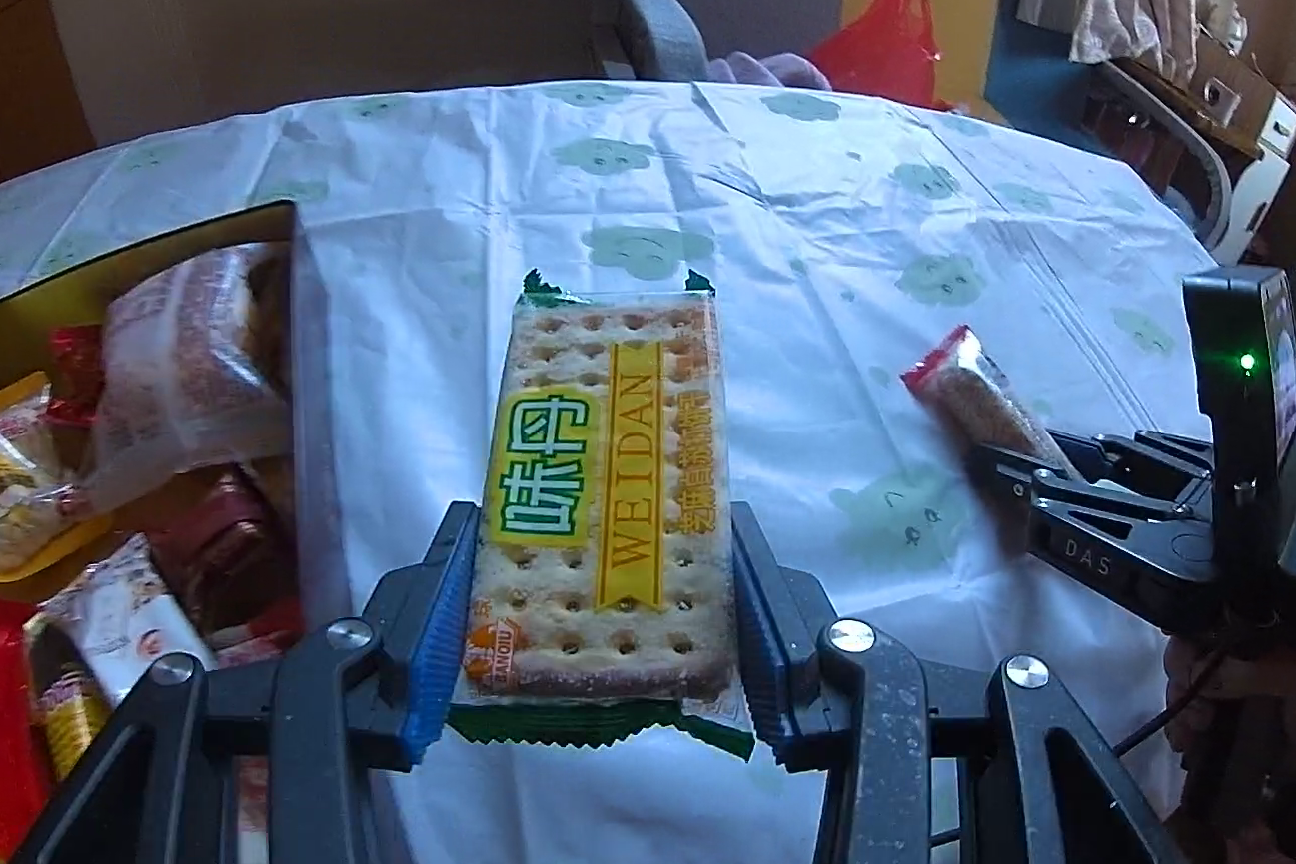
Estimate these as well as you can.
### Given the cracker pack at (604, 580) and the red bag at (887, 52), return the one farther from the camera.
the red bag

### Hey, how wide's the cracker pack at (604, 580) in meters? No need to be exact.
0.05m

